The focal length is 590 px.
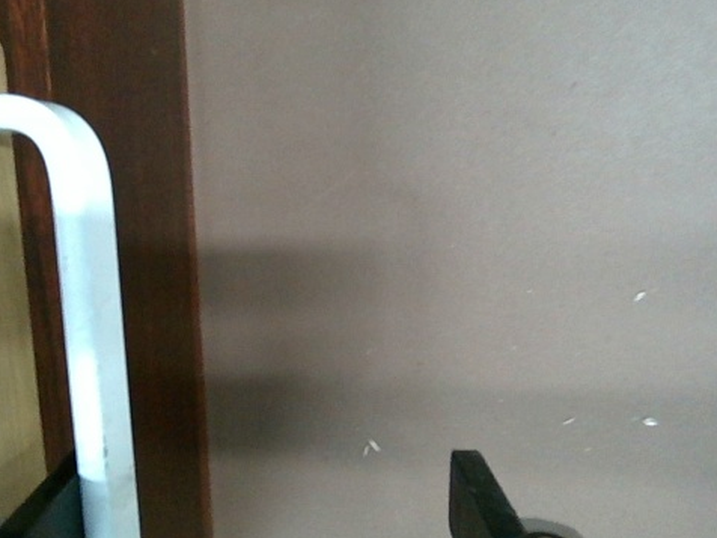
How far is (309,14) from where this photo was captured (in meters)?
0.256

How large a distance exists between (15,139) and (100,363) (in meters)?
0.064

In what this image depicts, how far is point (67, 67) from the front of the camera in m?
0.167

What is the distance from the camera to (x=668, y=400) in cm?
25.5

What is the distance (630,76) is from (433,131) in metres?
0.080

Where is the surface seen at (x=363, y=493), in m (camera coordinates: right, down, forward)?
(0.002, 0.108, 0.284)

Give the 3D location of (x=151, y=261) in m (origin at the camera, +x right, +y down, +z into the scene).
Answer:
(-0.082, -0.003, 0.227)

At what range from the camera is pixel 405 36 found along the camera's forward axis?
0.251m

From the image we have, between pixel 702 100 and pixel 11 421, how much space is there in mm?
263

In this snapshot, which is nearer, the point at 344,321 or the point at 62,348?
the point at 62,348

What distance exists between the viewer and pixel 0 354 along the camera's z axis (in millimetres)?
137

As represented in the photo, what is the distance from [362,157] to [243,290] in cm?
8.5

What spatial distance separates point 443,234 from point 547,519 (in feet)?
0.448

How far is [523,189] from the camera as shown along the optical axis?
252 mm

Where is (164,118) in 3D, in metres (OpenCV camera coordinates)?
(-0.083, -0.064, 0.243)

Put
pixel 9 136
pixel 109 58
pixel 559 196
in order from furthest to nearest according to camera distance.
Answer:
pixel 559 196 → pixel 109 58 → pixel 9 136

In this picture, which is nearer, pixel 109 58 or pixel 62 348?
pixel 62 348

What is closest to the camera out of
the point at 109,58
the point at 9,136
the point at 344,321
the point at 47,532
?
the point at 47,532

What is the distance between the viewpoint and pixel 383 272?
0.875ft

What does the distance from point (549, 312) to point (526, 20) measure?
0.122m

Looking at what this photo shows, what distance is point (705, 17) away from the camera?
23.2 cm

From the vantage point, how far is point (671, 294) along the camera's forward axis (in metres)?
0.249
